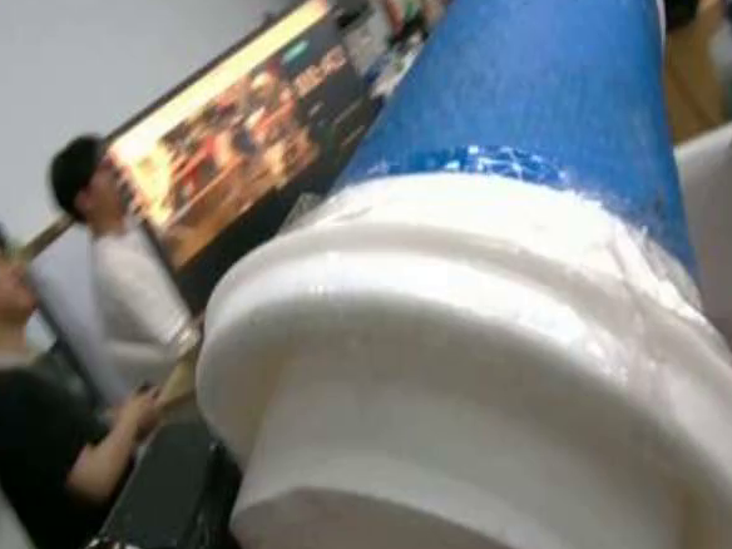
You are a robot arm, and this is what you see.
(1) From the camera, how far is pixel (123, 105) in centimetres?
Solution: Pixel (123, 105) has a depth from the camera of 319 cm.
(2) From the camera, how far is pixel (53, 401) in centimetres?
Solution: Pixel (53, 401) has a depth from the camera of 159 cm.
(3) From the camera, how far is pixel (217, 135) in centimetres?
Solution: Pixel (217, 135) has a depth from the camera of 137 cm.
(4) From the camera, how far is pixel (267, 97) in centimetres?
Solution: Pixel (267, 97) has a depth from the camera of 141 cm.
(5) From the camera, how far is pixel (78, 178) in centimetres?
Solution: Pixel (78, 178) has a depth from the camera of 211 cm.
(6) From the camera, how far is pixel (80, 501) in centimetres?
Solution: Pixel (80, 501) has a depth from the camera of 157 cm.
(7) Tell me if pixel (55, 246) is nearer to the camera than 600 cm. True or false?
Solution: True.
